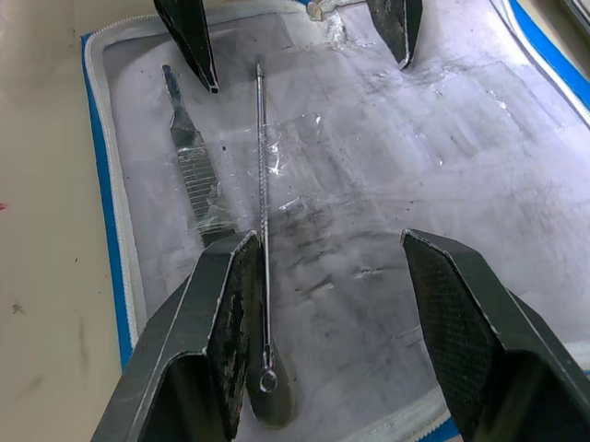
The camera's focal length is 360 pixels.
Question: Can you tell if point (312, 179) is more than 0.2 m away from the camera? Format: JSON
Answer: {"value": false}

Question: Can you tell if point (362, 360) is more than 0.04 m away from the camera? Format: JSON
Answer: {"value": true}

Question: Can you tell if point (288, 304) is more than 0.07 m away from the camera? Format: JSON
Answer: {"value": true}

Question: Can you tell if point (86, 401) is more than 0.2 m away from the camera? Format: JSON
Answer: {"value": false}

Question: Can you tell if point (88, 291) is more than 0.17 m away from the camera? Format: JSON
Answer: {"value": false}

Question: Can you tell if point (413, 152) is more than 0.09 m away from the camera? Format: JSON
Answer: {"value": true}

